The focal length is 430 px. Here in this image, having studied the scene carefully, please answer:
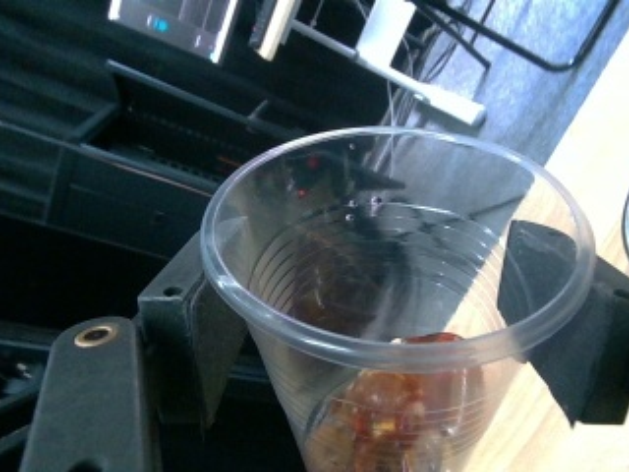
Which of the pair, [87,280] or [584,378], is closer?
[584,378]

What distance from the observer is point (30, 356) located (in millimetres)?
1019

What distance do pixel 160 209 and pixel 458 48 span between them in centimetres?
132.8

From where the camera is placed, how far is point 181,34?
1445 millimetres

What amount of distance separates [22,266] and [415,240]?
3.778 ft

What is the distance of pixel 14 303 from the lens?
1069mm

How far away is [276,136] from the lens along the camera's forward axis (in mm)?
1394

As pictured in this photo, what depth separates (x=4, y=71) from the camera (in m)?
1.65

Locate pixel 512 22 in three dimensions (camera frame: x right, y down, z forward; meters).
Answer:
(0.689, -0.744, 1.442)

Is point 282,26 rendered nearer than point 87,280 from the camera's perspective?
No

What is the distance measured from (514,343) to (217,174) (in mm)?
1929

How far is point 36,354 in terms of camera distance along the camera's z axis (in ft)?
3.34

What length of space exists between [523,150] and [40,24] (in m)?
1.73

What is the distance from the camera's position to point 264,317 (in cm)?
6.8

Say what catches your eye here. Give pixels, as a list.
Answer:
- clear plastic cup (394, 295)

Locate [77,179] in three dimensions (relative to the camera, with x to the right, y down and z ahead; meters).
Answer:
(-0.671, -0.159, 1.246)

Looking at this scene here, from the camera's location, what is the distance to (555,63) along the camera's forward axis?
1.19 metres

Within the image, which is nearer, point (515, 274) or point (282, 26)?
point (515, 274)
